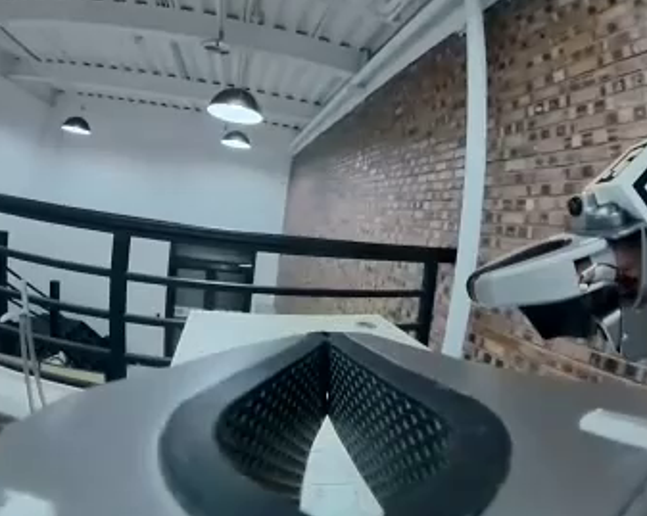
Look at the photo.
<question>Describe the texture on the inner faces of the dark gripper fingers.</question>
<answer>They are covered in a grid of small holes or dimples, like a mesh.</answer>
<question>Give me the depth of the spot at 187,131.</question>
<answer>4.895 m</answer>
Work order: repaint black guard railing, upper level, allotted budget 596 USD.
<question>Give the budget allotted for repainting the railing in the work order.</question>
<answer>596 USD</answer>
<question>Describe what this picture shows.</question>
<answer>A wrist or gripper camera looks past dark gripper fingers at a high-ceilinged room with a black railing, hanging lamps, a patterned wall and part of a robot arm on the right.</answer>
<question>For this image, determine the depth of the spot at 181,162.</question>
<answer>4.993 m</answer>
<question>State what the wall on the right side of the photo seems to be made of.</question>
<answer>It seems to be made of brick.</answer>
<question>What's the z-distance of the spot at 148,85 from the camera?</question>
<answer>3.613 m</answer>
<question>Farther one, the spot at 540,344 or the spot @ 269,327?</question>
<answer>the spot at 540,344</answer>
